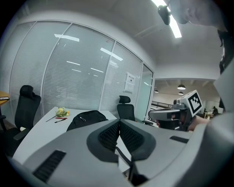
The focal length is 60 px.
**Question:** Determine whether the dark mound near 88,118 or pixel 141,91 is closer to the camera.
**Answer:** The dark mound near 88,118

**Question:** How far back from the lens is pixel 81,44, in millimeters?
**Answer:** About 731 millimeters

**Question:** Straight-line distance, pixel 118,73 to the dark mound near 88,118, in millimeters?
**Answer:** About 1061 millimeters

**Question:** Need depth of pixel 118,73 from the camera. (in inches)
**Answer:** About 48.1 inches

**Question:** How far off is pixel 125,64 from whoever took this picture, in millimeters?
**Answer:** About 1291 millimeters

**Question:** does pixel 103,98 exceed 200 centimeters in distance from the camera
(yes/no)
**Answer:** No

